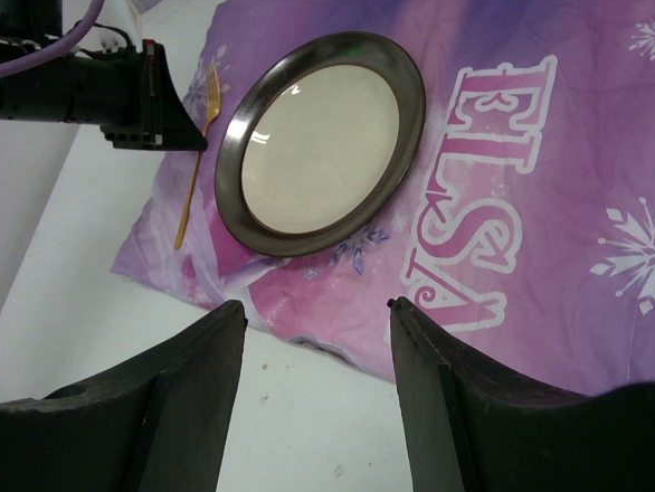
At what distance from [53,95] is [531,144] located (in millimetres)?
363

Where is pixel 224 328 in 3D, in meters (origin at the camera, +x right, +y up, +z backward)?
(-0.028, -0.022, -0.120)

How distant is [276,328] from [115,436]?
0.313 meters

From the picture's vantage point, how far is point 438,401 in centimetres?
8.0

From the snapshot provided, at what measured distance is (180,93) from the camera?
1.943ft

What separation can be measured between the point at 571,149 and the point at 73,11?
772 millimetres

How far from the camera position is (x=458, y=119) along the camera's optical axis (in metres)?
0.347

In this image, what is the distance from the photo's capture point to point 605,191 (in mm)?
277

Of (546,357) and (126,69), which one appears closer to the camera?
(546,357)

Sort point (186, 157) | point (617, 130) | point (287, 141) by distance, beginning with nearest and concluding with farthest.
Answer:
1. point (617, 130)
2. point (287, 141)
3. point (186, 157)

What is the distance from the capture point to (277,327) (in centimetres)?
37.0

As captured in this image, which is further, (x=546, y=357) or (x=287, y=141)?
(x=287, y=141)

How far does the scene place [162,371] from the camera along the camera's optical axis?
8.5 cm

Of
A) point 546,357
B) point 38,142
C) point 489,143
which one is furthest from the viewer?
point 38,142

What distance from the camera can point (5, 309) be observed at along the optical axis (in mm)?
673

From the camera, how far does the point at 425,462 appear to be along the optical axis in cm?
9.3

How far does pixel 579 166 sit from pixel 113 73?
376 mm

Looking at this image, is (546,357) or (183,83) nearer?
(546,357)

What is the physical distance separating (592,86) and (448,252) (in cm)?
15.1

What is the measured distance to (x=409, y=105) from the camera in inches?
13.98

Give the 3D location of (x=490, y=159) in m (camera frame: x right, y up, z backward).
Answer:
(0.120, 0.064, -0.323)

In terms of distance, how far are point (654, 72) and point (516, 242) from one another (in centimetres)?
14.1

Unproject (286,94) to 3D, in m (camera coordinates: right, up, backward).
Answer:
(-0.042, 0.155, -0.453)
